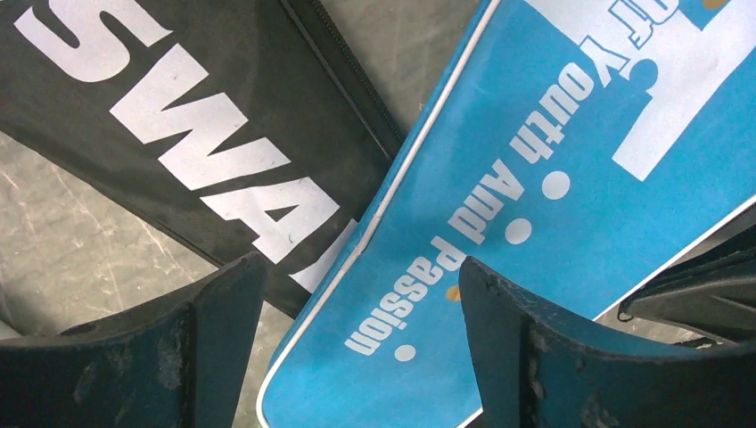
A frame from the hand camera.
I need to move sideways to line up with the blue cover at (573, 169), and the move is 9 cm right.
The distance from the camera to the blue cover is 16 cm.
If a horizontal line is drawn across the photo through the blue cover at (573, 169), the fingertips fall below it.
